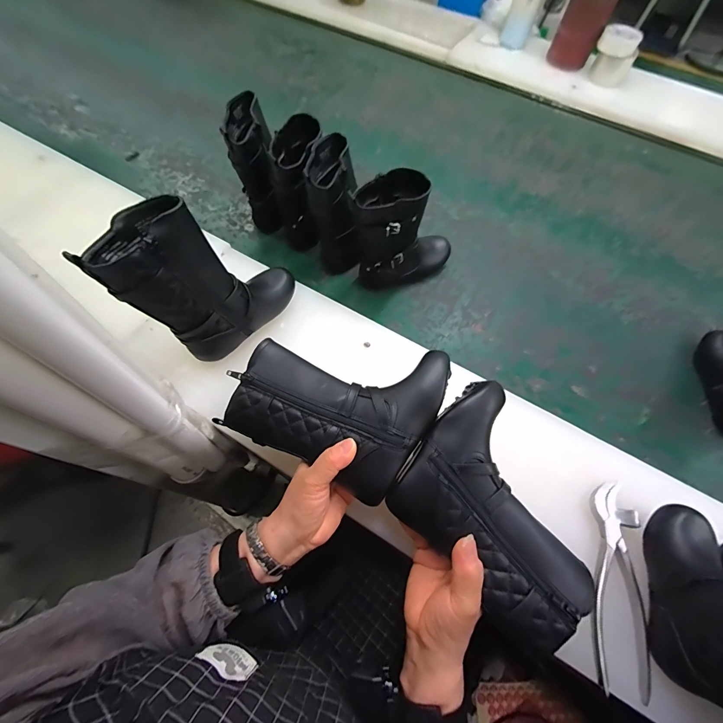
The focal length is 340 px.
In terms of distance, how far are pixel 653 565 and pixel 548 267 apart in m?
0.472

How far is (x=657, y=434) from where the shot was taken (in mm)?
496

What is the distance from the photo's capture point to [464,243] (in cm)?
65.3

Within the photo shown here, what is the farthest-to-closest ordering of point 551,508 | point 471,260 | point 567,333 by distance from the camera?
point 471,260 > point 567,333 > point 551,508

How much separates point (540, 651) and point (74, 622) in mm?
365

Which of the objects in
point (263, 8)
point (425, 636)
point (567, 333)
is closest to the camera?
point (425, 636)

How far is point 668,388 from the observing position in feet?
1.740

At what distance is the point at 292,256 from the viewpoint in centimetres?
62.1

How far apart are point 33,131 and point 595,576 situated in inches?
51.55

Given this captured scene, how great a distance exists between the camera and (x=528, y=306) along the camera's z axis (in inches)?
22.92

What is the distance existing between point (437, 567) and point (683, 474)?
40.9 cm

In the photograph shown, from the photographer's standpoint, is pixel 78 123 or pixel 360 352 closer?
pixel 360 352

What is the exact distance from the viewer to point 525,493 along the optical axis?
1.357 ft

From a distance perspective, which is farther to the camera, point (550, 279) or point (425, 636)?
point (550, 279)

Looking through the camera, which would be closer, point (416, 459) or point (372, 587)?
point (416, 459)

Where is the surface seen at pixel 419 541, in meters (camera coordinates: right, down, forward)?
(0.059, 0.183, 0.347)

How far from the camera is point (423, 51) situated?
0.961m

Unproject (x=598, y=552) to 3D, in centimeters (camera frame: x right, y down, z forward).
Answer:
(25.6, 20.6, 36.8)

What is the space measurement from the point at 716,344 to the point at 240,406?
69.6 cm

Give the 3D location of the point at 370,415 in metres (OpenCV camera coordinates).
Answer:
(0.009, 0.052, 0.333)

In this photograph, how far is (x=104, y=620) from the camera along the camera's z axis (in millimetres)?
265

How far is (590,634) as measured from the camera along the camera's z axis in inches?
13.33

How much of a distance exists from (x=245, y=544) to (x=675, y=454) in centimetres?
58.5
